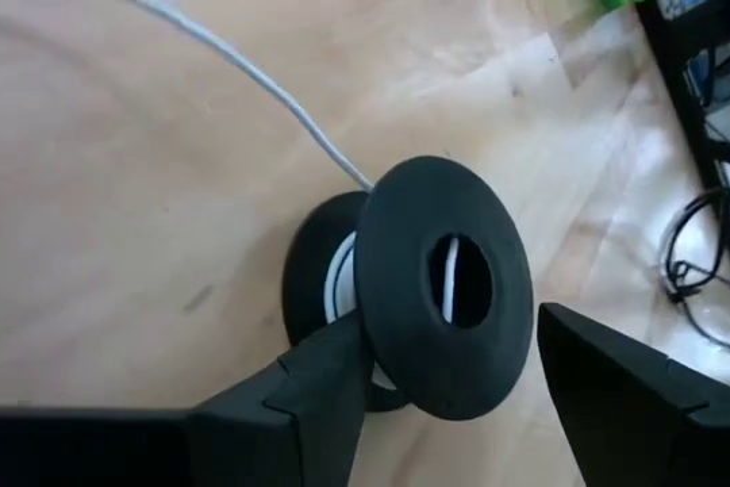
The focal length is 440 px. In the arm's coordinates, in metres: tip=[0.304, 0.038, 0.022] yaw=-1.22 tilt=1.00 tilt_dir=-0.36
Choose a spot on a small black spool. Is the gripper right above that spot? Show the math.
Small black spool: pixel (441, 305)
Where the gripper would land: (450, 323)
Error right in the image ≈ -0.005 m
Error up in the image ≈ 0.003 m
Image right, in the arm's axes = (cos(yaw), sin(yaw)) = (cos(-1.22), sin(-1.22)) = (0.344, -0.939)
Image up, in the arm's axes = (-sin(yaw), cos(yaw)) = (0.939, 0.344)
Move = error right × image right + error up × image up = -0.005 × (0.344, -0.939) + 0.003 × (0.939, 0.344) = (0.001, 0.006) m
Goal = tip + move = (0.304, 0.038) + (0.001, 0.006) = (0.305, 0.044) m
Length of the move = √(0.001² + 0.006²) = 0.006 m
Lined up (within 0.02 m)? 0.006 < 0.02, so yes
